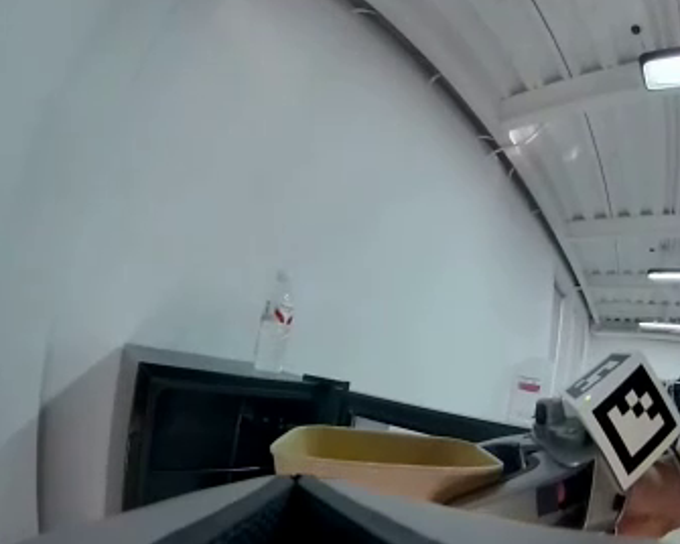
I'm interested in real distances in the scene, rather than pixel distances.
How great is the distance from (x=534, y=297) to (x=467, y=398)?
1553 mm

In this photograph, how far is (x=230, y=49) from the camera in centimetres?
87.9

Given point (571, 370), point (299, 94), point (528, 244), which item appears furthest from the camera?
point (571, 370)

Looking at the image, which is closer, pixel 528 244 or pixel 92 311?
pixel 92 311

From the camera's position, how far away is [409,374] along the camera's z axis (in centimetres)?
134.8

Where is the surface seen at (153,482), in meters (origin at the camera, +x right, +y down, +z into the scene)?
(-0.283, 0.319, 0.344)

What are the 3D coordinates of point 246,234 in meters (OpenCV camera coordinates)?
(-0.266, -0.114, 0.865)

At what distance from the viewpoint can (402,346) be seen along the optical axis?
4.337 feet

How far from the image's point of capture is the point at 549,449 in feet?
0.639

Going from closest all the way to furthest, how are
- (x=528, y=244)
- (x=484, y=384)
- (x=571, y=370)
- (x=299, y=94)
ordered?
(x=299, y=94), (x=484, y=384), (x=528, y=244), (x=571, y=370)

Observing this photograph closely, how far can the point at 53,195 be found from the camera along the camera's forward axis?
0.516 m

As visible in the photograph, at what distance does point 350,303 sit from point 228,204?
1.804 ft

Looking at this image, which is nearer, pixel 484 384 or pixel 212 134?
pixel 212 134

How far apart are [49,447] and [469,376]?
200.3 cm

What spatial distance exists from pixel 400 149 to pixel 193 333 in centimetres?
120.1

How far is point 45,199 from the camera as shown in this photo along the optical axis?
1.649ft

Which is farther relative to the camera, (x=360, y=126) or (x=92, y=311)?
(x=360, y=126)

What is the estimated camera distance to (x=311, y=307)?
1003 mm

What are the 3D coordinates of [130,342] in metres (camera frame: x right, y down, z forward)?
(-0.502, 0.156, 0.617)

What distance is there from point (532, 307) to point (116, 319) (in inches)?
123.71

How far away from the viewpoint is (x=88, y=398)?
528 millimetres

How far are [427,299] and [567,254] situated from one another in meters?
2.988

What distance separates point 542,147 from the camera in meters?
2.217
